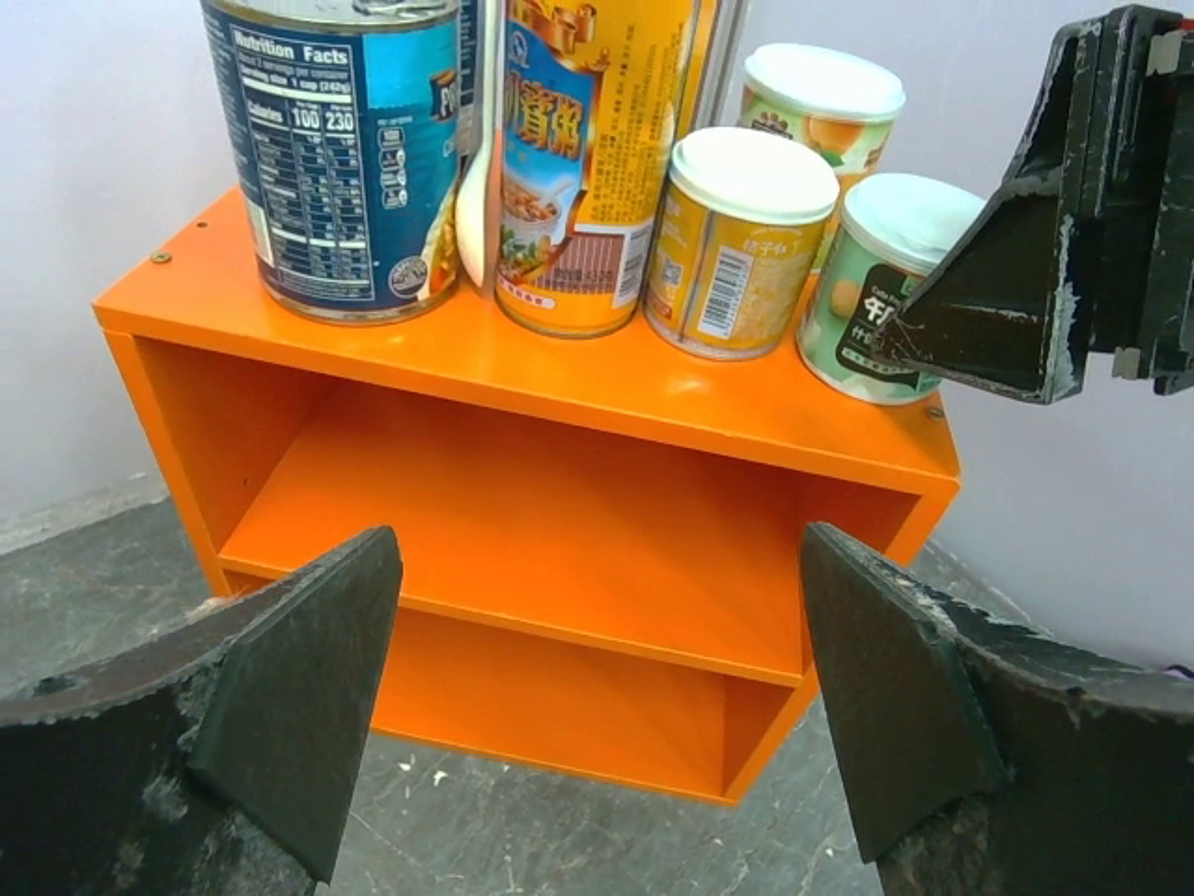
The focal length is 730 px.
Is the x-value of the short silver-lidded can at (338, 88) larger than that of the green-labelled can at (902, 219) in the image?
Answer:
no
Sweeping across the image from its left edge, which of the short silver-lidded can at (338, 88) or the yellow can at (752, 195) would the gripper draw level with first?
Answer:
the short silver-lidded can
